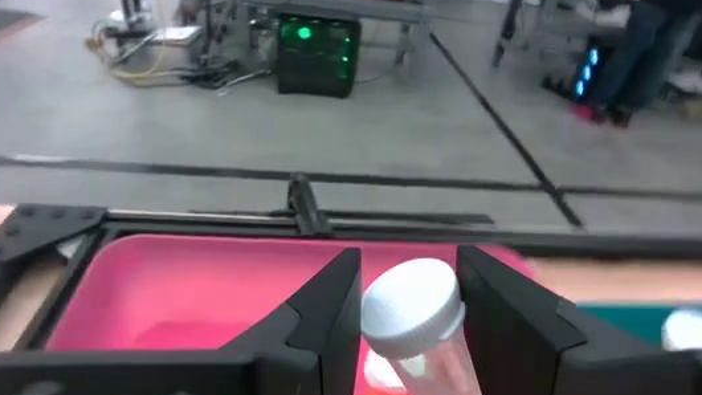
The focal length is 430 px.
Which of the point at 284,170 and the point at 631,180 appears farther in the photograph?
the point at 631,180

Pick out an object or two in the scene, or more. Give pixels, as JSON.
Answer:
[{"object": "clear white-capped medicine bottle", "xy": [420, 333]}]

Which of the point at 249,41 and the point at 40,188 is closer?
the point at 40,188

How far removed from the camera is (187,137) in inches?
84.70

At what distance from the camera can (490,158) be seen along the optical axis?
230.5cm

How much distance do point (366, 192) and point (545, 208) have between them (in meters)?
0.849

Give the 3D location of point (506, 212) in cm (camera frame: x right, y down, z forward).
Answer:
(70.3, 6.9, 190.6)

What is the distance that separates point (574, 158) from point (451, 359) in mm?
2654

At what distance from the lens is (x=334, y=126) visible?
7.948 ft

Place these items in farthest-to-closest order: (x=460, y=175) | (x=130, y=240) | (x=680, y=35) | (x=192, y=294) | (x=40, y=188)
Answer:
(x=680, y=35) > (x=460, y=175) > (x=40, y=188) > (x=192, y=294) > (x=130, y=240)

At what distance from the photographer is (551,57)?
3628mm

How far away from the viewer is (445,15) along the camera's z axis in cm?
483.1

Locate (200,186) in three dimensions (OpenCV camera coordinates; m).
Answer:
(-0.632, -0.048, 1.834)

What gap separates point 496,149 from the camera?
2405 millimetres

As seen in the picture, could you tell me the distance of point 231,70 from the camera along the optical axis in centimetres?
277.9

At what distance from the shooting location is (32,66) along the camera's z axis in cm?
261.4

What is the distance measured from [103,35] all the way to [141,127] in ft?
3.749

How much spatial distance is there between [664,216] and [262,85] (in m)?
2.388
